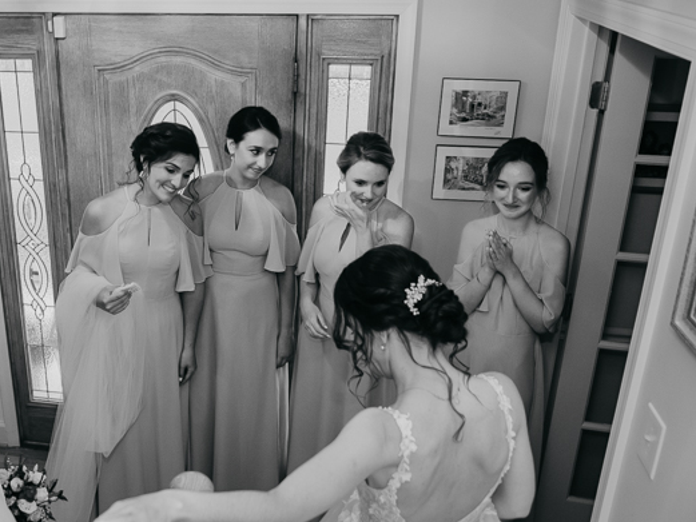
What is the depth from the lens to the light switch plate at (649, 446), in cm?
168.9
